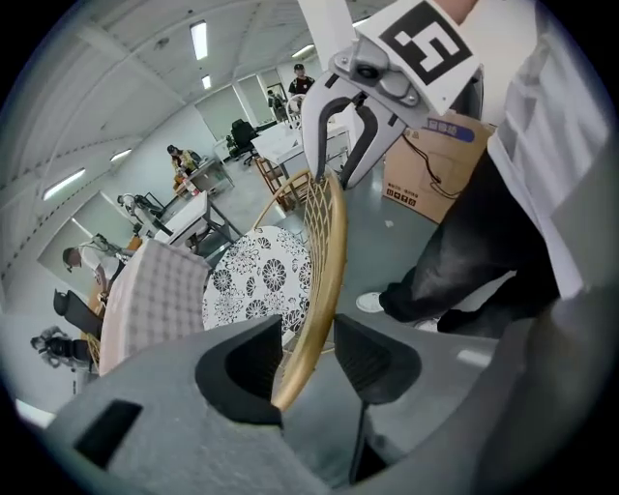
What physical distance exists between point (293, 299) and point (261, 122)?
6.75 m

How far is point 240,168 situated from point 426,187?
4262 mm

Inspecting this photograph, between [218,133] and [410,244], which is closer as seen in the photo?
[410,244]

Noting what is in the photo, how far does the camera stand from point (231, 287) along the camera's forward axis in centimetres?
45.9

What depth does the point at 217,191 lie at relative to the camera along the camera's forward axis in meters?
3.09

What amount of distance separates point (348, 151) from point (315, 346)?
1518 mm

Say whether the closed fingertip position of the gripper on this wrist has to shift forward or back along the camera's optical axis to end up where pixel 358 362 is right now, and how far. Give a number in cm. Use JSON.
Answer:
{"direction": "back", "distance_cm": 4.5}

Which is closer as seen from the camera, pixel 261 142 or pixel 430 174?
pixel 430 174

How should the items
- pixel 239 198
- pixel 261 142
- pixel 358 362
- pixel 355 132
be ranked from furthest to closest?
pixel 239 198, pixel 261 142, pixel 355 132, pixel 358 362

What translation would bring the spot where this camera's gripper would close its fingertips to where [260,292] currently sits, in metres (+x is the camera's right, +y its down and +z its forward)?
(-0.157, 0.094, 0.314)

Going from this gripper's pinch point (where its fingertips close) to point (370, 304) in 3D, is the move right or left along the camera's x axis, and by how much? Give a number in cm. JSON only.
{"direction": "right", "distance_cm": 32.5}

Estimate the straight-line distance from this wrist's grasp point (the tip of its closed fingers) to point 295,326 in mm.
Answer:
248

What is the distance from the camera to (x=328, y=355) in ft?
2.10

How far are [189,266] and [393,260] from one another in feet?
4.03

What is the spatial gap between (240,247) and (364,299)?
66.9 cm

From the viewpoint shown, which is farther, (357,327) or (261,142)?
(261,142)

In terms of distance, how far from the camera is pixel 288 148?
3.419 feet

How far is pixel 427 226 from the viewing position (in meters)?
0.84

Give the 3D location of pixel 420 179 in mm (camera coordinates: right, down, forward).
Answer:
(716, -422, 761)

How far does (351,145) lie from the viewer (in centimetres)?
116.5

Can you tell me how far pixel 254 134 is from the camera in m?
3.16

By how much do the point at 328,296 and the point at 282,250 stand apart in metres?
0.37

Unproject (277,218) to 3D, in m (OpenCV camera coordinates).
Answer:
(-0.405, -0.324, 1.798)

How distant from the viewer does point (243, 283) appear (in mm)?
457

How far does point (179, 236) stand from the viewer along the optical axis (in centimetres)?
89.0

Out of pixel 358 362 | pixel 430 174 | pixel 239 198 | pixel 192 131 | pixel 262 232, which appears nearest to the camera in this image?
pixel 358 362

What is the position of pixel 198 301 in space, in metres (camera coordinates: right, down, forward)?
(-0.620, 0.319, 0.674)
